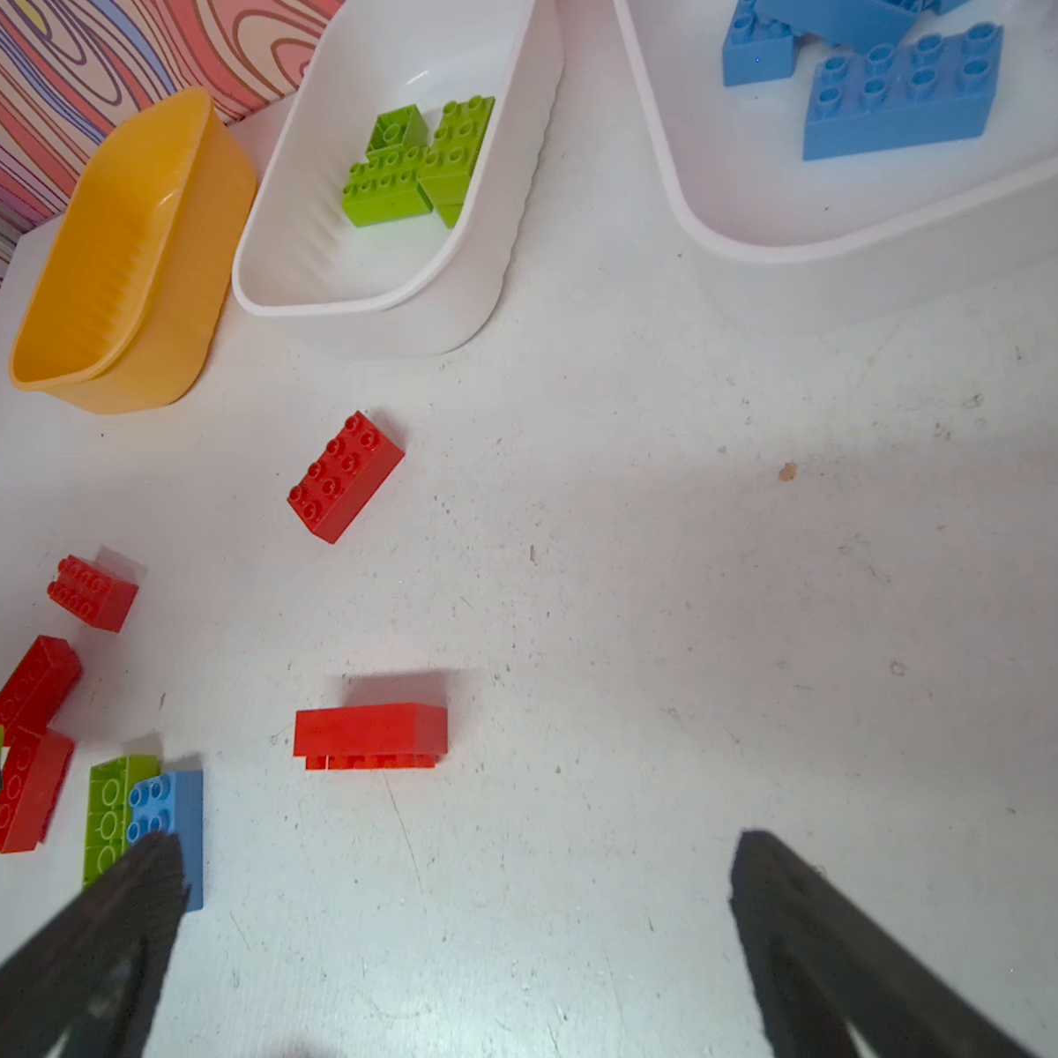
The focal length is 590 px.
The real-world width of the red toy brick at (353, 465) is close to 36 mm.
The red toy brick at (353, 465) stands 24 mm high.
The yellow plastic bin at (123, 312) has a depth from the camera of 532 mm.
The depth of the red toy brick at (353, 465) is 318 mm.
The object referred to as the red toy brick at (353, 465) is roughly 62 mm long.
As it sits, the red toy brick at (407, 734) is 32 mm tall.
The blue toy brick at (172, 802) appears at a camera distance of 310 mm.
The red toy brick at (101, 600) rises 24 mm from the table.
